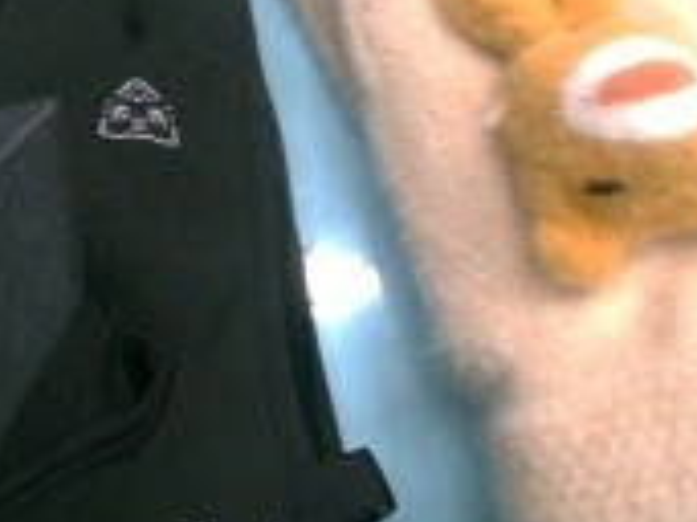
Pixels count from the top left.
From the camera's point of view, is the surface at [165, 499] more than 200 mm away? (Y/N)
N

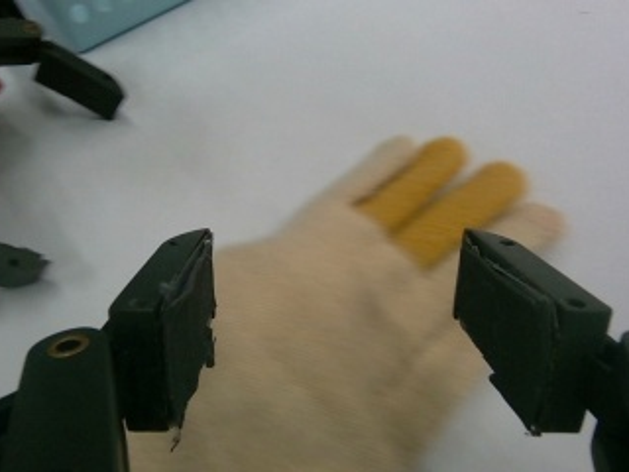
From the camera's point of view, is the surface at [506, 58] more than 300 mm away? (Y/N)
N

